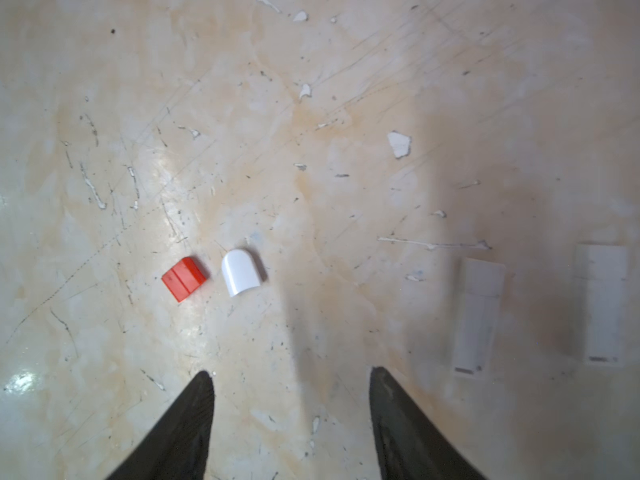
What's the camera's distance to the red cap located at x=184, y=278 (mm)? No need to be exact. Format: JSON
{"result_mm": 133}

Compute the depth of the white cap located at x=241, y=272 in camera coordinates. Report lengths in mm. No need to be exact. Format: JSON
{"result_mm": 135}

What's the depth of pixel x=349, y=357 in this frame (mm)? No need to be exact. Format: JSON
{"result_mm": 150}

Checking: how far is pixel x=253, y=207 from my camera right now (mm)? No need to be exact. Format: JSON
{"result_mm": 141}

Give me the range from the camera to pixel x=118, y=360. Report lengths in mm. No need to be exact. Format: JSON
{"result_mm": 140}

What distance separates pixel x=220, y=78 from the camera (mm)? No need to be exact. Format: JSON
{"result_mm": 135}

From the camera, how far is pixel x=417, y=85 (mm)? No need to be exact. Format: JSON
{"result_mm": 143}

